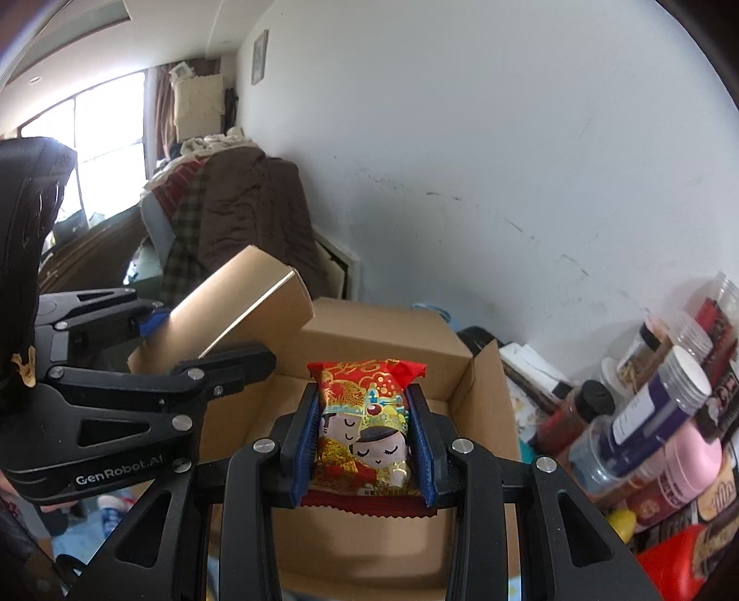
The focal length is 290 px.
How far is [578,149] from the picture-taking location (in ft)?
0.858

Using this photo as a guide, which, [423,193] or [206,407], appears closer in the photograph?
[206,407]

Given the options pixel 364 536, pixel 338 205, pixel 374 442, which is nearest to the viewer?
pixel 374 442

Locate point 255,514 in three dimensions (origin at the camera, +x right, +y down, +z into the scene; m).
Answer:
(-0.025, 0.045, 0.049)

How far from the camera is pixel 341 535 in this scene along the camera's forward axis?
0.206 meters

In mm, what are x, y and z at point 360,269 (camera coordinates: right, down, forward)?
(-13, -141, 858)

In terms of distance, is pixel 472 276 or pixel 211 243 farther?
pixel 211 243

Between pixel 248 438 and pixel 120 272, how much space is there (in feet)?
3.645

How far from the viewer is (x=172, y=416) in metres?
0.074

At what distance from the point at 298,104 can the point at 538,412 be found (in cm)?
128.7

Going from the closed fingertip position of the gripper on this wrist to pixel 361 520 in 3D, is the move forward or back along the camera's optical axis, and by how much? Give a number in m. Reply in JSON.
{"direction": "forward", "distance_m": 0.091}

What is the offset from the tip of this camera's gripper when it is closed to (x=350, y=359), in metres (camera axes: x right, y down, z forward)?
(-0.016, 0.012, 0.184)

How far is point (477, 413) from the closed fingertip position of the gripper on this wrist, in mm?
164

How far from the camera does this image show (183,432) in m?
0.069

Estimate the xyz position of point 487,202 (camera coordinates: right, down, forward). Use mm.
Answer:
(214, -197, 433)

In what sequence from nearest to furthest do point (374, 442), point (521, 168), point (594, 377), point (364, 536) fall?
1. point (374, 442)
2. point (364, 536)
3. point (594, 377)
4. point (521, 168)

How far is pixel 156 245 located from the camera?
56.3 centimetres

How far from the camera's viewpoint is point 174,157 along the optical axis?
4.925 ft

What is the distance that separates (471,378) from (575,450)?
144 millimetres

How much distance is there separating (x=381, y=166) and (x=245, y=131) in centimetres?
185.6

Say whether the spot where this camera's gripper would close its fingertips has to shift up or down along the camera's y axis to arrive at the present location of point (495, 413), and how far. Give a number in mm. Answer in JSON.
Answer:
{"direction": "down", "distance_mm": 47}

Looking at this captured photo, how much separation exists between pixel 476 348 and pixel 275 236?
585 mm

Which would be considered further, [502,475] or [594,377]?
[594,377]

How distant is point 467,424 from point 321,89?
105.1cm

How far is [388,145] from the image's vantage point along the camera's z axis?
0.595 m

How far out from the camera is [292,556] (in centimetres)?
18.4

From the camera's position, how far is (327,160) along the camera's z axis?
2.785ft
